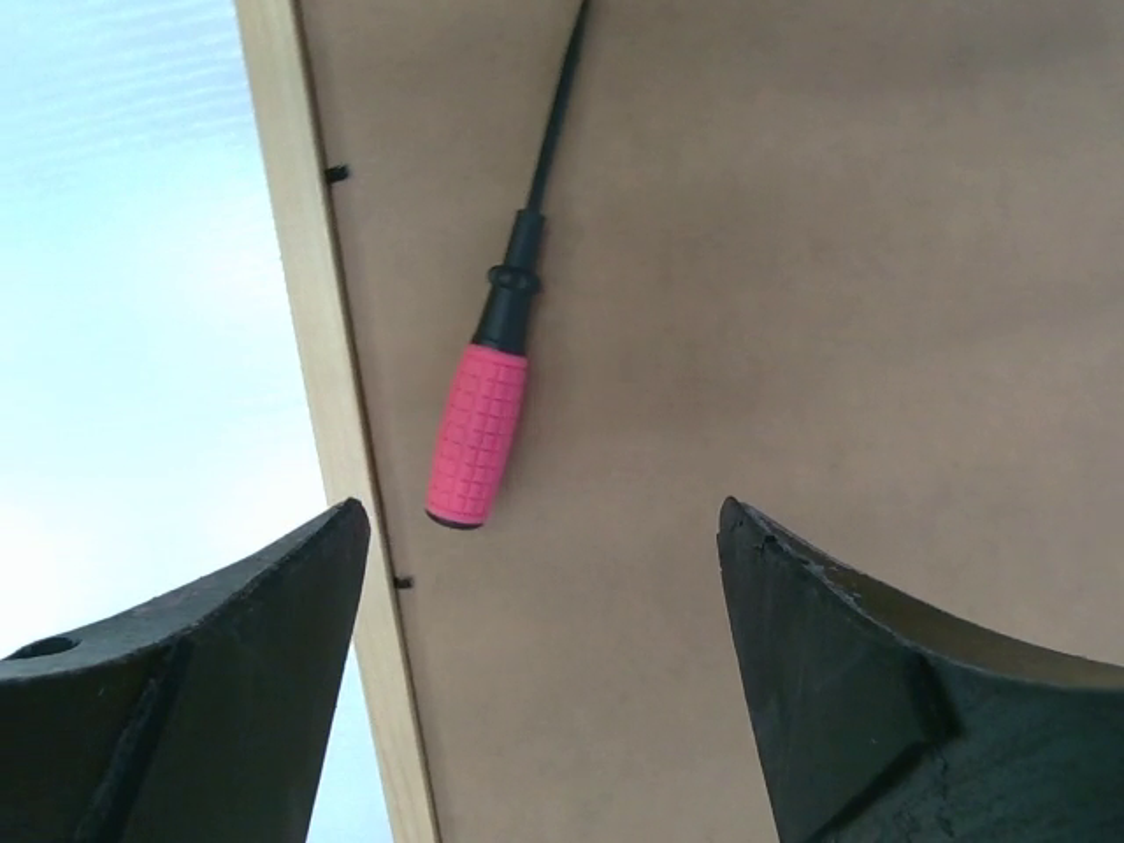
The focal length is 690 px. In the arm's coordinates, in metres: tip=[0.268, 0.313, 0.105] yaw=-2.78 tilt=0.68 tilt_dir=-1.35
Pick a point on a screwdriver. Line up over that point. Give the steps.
Screwdriver: at (485, 396)
Where the gripper would land: (520, 438)
Error right in the picture: about -0.012 m
Error up in the picture: about 0.016 m
Picture right, in the arm's axes = (cos(yaw), sin(yaw)) = (cos(-2.78), sin(-2.78)) = (-0.935, -0.354)
Picture up, in the arm's axes = (-sin(yaw), cos(yaw)) = (0.354, -0.935)
Move = error right * picture right + error up * picture up = -0.012 * (-0.935, -0.354) + 0.016 * (0.354, -0.935) = (0.017, -0.011) m
New position = tip + move = (0.268, 0.313) + (0.017, -0.011) = (0.285, 0.302) m
Length of the move = sqrt(0.017^2 + (-0.011)^2) = 0.02025 m
Already lined up (within 0.02 m)? 0.02025 >= 0.02, so no
